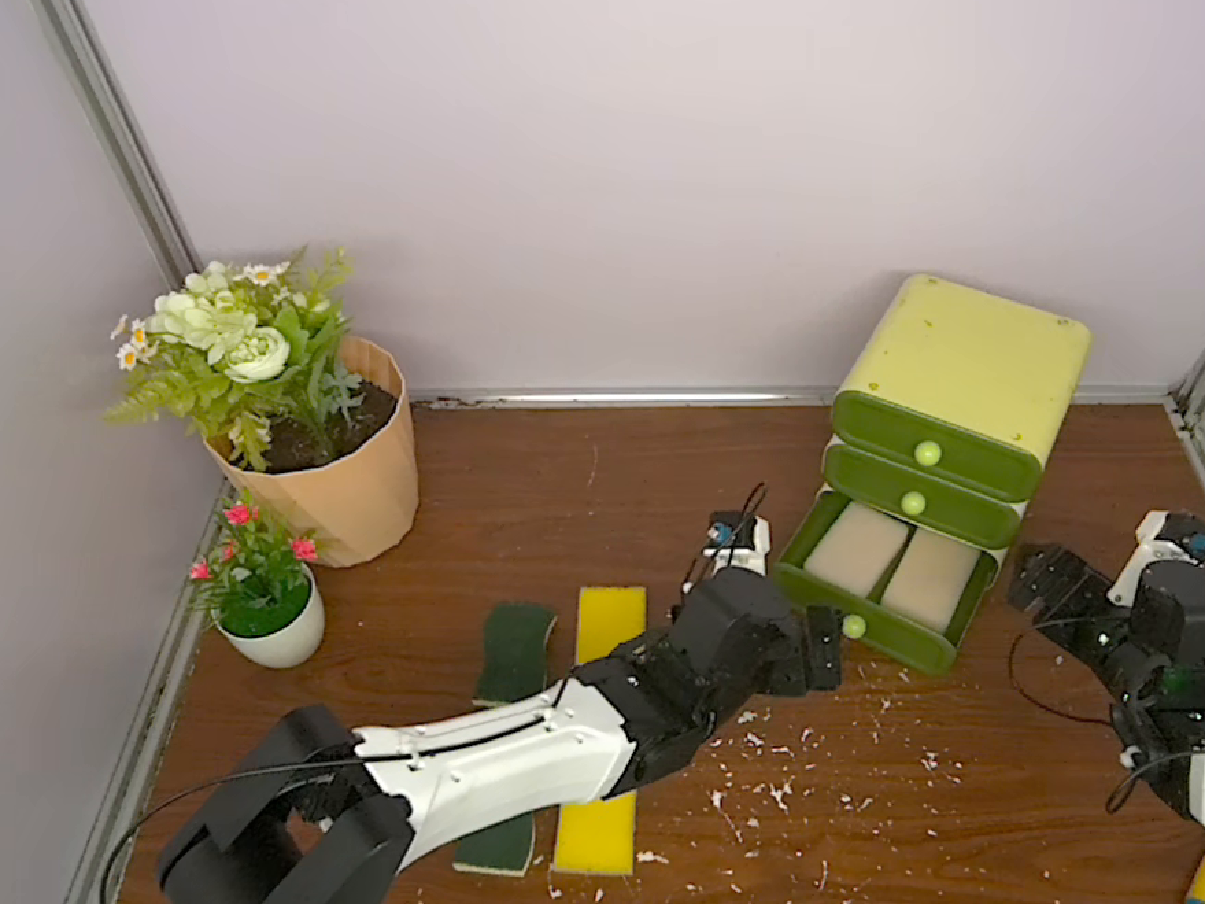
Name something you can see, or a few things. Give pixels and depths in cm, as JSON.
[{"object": "middle green drawer", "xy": [869, 476], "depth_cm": 97.4}, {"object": "top green drawer", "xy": [915, 438], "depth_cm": 92.5}, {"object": "pink flowers small plant", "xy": [259, 578], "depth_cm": 95.5}, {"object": "white flowers green plant", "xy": [255, 355], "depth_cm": 84.3}, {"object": "small white flower pot", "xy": [294, 644], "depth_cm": 94.9}]
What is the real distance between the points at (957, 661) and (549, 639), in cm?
40.6
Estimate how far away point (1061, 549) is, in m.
0.800
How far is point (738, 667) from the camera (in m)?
0.672
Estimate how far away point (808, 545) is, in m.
1.065
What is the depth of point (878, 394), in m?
0.932
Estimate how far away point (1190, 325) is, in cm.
117.2
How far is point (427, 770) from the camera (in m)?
0.504
